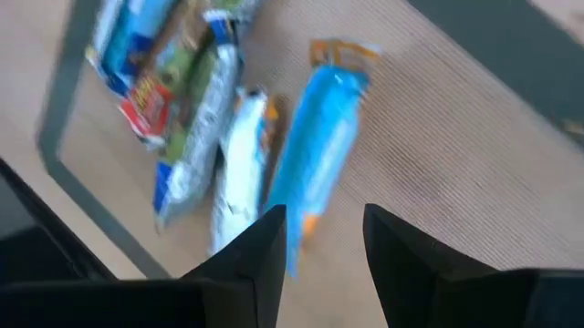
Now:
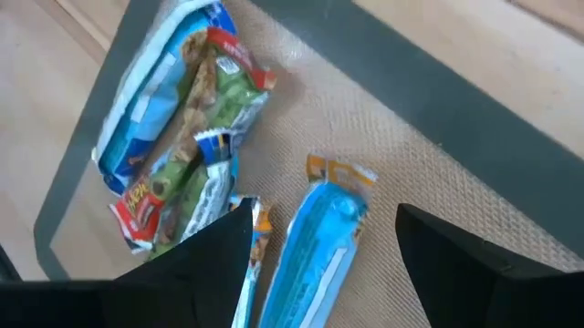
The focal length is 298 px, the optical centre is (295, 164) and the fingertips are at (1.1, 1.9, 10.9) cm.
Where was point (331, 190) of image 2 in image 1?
[334, 71]
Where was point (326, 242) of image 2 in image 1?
[330, 118]
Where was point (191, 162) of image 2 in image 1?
[198, 51]
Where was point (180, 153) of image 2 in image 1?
[187, 39]
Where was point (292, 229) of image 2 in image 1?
[297, 111]
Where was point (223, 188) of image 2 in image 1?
[232, 73]
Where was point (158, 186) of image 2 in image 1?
[166, 77]
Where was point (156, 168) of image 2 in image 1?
[161, 59]
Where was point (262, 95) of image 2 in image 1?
out of view
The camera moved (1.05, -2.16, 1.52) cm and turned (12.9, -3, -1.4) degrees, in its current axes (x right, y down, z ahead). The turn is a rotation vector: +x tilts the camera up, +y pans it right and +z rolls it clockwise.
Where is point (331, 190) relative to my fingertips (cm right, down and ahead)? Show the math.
Same point in image 1: (334, 71)
Lens distortion: small
With the camera's turn undone = (334, 71) rotated by (-12.9, 3, 1.4) degrees = (349, 142)
Parallax in y = 142 - 190 = -48 px
Pixels from centre = 142 - 164 = -22 px
Depth = (focal length * move down - pixels from centre * move ahead) / parallax = (298 * (-2.16) - (-22) * 1.52) / (-48) = (-643.68 - (-33.44)) / (-48) = -610.24 / (-48) = 12.7 cm
Right of the camera = (x - centre x) * depth / focal length = (331 - 295) * 12.7 / 298 = 1.5 cm
Down from the camera = (y - centre y) * depth / focal length = (190 - 164) * 12.7 / 298 = 1.1 cm
Offset = (right, down, depth) - fingertips = (1.5, 1.1, 12.7) - (1.1, 1.9, 10.9) = (0.4, -0.8, 1.8) cm
Between the fingers? no
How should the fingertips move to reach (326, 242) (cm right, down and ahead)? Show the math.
Same point in image 1: (330, 118)
Lens distortion: small
With the camera's turn undone = (330, 118) rotated by (-12.9, 3, 1.4) degrees = (346, 186)
Parallax in y = 186 - 242 = -56 px
Pixels from centre = 186 - 164 = 22 px
Depth = (focal length * move down - pixels from centre * move ahead) / parallax = (298 * (-2.16) - 22 * 1.52) / (-56) = (-643.68 - 33.44) / (-56) = -677.12 / (-56) = 12.1 cm
Right of the camera = (x - centre x) * depth / focal length = (326 - 295) * 12.1 / 298 = 1.3 cm
Down from the camera = (y - centre y) * depth / focal length = (242 - 164) * 12.1 / 298 = 3.2 cm
Offset = (right, down, depth) - fingertips = (1.3, 3.2, 12.1) - (1.1, 1.9, 10.9) = (0.2, 1.3, 1.2) cm
Between the fingers? maybe
